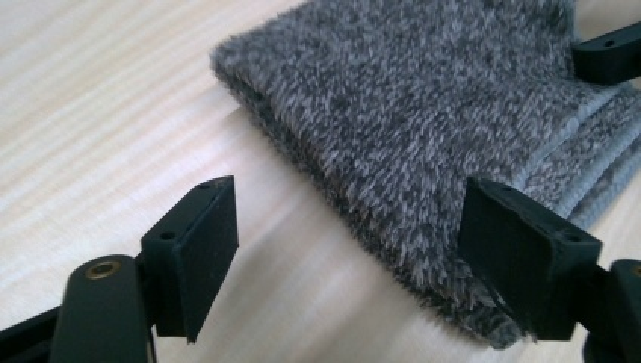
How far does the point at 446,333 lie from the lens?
0.359ft

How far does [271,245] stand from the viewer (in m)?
0.117

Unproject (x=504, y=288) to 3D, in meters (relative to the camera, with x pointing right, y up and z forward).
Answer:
(0.043, -0.025, 0.076)

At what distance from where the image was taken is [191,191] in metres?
0.084

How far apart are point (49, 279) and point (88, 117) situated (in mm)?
64

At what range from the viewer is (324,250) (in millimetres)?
118

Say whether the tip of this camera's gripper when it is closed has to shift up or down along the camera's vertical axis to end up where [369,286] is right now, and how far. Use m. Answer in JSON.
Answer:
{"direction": "down", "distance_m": 0.029}

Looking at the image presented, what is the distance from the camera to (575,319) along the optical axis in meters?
0.065

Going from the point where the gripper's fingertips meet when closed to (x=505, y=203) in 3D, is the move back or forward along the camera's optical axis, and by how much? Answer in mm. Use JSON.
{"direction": "back", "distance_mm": 37}

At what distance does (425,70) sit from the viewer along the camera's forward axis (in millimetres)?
132

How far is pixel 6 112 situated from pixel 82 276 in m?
0.118

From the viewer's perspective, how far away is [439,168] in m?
0.115

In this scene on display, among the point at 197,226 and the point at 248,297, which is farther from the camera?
the point at 248,297

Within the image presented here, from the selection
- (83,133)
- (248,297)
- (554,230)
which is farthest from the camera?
(83,133)

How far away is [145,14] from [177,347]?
0.151 m

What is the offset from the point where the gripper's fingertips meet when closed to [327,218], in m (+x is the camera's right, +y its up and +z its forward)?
(-0.007, -0.006, 0.009)

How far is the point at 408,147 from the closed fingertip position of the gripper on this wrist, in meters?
0.030

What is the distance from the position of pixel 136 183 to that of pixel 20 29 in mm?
101

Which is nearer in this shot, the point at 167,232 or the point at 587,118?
the point at 167,232

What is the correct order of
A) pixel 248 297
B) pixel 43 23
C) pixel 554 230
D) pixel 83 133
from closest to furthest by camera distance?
pixel 554 230, pixel 248 297, pixel 83 133, pixel 43 23

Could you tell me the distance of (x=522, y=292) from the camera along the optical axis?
71 millimetres

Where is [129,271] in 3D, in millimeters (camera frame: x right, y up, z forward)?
(-36, -17, 61)

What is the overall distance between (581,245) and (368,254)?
0.067 m

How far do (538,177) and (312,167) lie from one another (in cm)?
8.5

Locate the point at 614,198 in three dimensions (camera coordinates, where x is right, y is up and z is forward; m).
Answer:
(0.115, -0.007, 0.128)

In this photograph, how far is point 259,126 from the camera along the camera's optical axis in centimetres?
13.6

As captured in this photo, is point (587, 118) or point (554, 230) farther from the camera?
point (587, 118)
